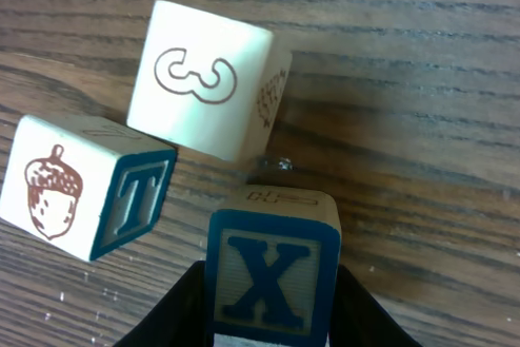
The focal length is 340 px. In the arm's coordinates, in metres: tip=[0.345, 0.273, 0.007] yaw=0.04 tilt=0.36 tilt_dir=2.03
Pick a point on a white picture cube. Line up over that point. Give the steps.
White picture cube: at (274, 239)
Spot straight below the gripper: (278, 281)
Error right in the image: about 0.002 m
Error up in the image: about 0.019 m
Image right, in the arm's axes = (cos(yaw), sin(yaw)) = (cos(0.04), sin(0.04)) = (0.999, 0.040)
Image up, in the arm's axes = (-sin(yaw), cos(yaw)) = (-0.040, 0.999)
Move = error right * image right + error up * image up = 0.002 * (0.999, 0.040) + 0.019 * (-0.040, 0.999) = (0.001, 0.019) m
New position = tip + move = (0.345, 0.273) + (0.001, 0.019) = (0.346, 0.292) m
Distance to move = sqrt(0.001^2 + 0.019^2) = 0.019 m
Lined up before moving (within 0.02 m)? 0.019 < 0.02, so yes
